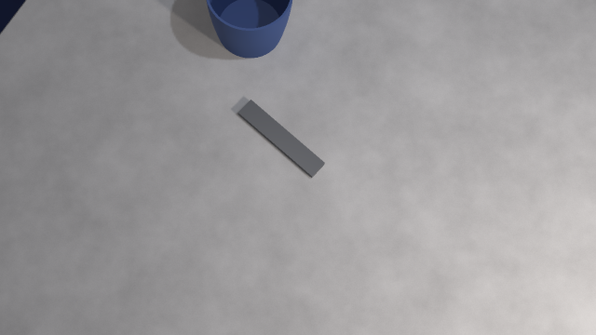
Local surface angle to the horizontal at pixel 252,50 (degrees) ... 82 deg
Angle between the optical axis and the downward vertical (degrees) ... 18 deg
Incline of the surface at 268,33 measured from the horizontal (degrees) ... 87 deg
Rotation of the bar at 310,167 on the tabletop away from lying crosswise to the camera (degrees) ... 42 deg
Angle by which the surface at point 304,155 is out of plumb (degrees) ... 90 deg
